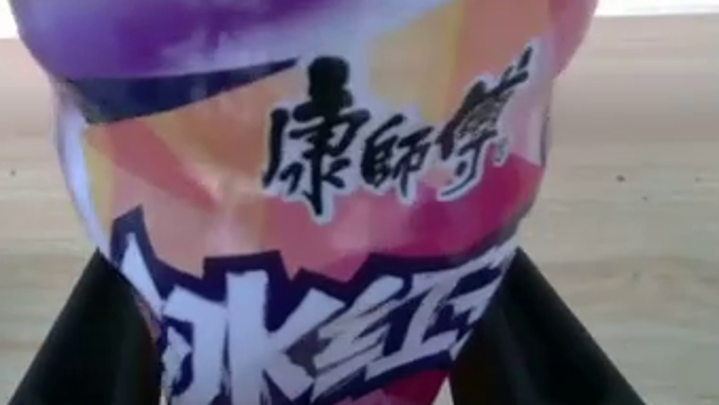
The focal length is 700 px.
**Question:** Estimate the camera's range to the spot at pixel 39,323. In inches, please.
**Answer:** 8.6 inches

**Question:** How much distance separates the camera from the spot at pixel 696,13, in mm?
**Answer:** 371 millimeters

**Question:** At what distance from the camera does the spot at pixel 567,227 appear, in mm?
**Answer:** 248 millimeters

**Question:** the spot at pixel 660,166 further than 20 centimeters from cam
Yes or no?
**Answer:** yes

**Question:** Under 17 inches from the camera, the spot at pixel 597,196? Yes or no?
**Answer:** yes

